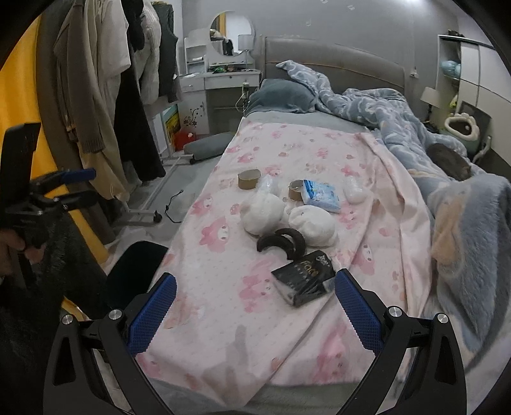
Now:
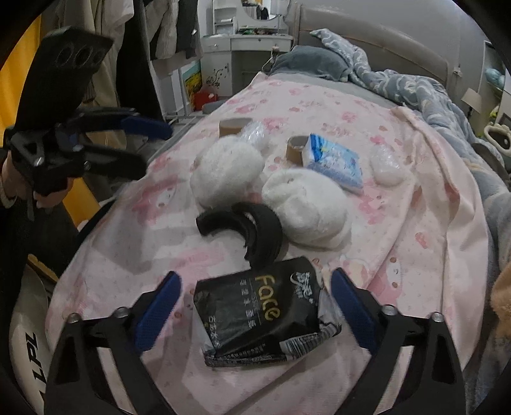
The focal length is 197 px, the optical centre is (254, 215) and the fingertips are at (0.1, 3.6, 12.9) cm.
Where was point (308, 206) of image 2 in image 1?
[315, 225]
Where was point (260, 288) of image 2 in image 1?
[304, 266]
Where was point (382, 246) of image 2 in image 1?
[357, 239]
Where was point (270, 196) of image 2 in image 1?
[294, 224]
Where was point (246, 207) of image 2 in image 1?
[283, 232]
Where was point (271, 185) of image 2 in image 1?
[292, 217]
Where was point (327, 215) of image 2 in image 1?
[326, 228]
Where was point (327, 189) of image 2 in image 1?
[322, 214]
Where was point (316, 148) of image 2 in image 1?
[309, 189]
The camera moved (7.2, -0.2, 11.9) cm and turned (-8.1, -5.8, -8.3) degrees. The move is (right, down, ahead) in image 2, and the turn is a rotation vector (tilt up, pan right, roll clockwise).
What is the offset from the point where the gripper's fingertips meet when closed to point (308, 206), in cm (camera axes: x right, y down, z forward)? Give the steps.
Same point in image 1: (315, 225)
Lens distortion: too large to triangulate
Estimated depth ≈ 13.0 cm
Right of the camera = (x − centre x) × depth / focal length = (308 − 254) × 13.0 / 197 = 3.6 cm
Down from the camera = (y − centre y) × depth / focal length = (206 − 215) × 13.0 / 197 = -0.6 cm
Offset = (right, down, depth) − fingertips = (3.6, -0.6, 13.0) − (0.1, 3.6, 12.9) = (3.5, -4.2, 0.1) cm
Between the fingers? no
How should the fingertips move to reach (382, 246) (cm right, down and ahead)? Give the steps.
Same point in image 1: (357, 239)
Lens distortion: too large to triangulate
Estimated depth ≈ 12.7 cm
Right of the camera ≈ 9.9 cm
Down from the camera ≈ 2.4 cm
Offset = (right, down, depth) − fingertips = (9.9, 2.4, 12.7) − (0.1, 3.6, 12.9) = (9.8, -1.2, -0.2) cm
Between the fingers? no
